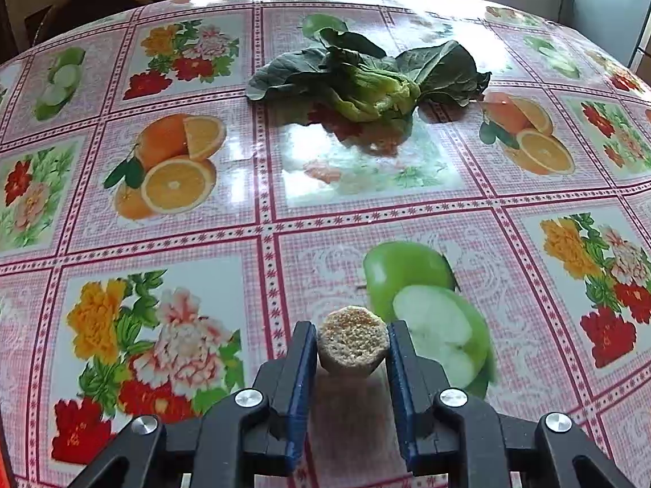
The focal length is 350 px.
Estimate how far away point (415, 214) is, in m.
0.176
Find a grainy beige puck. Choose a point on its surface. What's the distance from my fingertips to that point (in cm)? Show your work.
Where the fingertips would meet: pixel (348, 332), depth ≈ 13.1 cm
Grainy beige puck: pixel (352, 341), depth ≈ 10.4 cm
Forward = object depth - fingertip depth = 10.4 - 13.1 = -2.7 cm
Right of the fingertips ≈ 0.1 cm
Down from the fingertips ≈ -0.4 cm
Total distance = √(forward² + right² + down²) = √((-2.7)² + 0.1² + (-0.4)²) = 2.7 cm
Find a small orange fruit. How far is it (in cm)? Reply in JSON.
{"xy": [162, 140], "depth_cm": 19.8}
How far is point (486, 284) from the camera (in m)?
0.154
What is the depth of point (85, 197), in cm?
17.1
